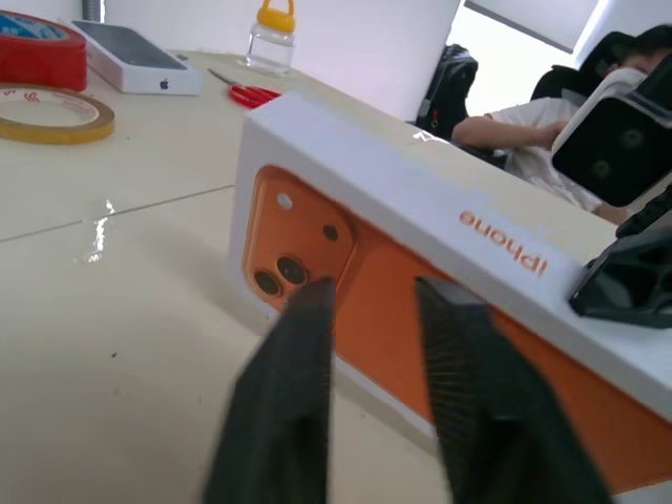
### Using depth, how far is the spot at pixel (611,154) from the spot at pixel (379,163)?
(A) 5 inches (B) 15 inches (C) 8 inches (D) 2 inches
A

### I need to know which of the spot at pixel (184,310) and the spot at pixel (634,194) is farther from the camera.
(A) the spot at pixel (634,194) (B) the spot at pixel (184,310)
B

### Is it the case that the spot at pixel (105,399) is closer to the camera than the spot at pixel (75,99)?
(A) No (B) Yes
B

### How far from the camera would you say the spot at pixel (379,163) is?
(A) 3 inches (B) 6 inches (C) 9 inches
B

### For this photo, is the spot at pixel (611,154) or the spot at pixel (47,216) closer to the camera?
(A) the spot at pixel (611,154) (B) the spot at pixel (47,216)
A

### Say how far the spot at pixel (75,99) is from the spot at pixel (634,194).
(A) 17 inches (B) 73 inches (C) 35 inches
A

### How far off is the spot at pixel (47,216) from the spot at pixel (184,310)?
(A) 3 inches (B) 4 inches (C) 7 inches
B

